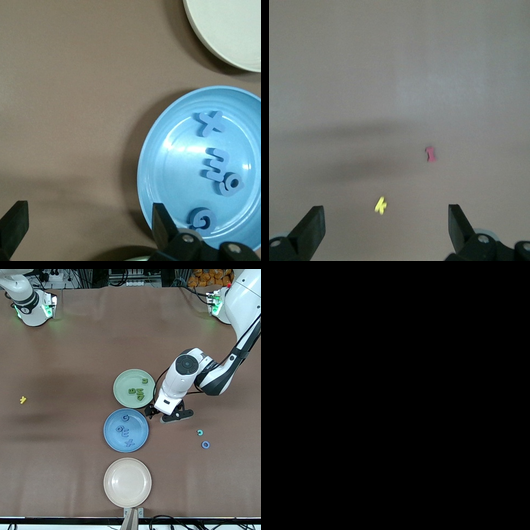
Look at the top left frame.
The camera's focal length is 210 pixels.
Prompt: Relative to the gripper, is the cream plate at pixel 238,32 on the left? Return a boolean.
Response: False

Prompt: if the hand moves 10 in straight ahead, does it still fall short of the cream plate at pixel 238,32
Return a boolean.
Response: False

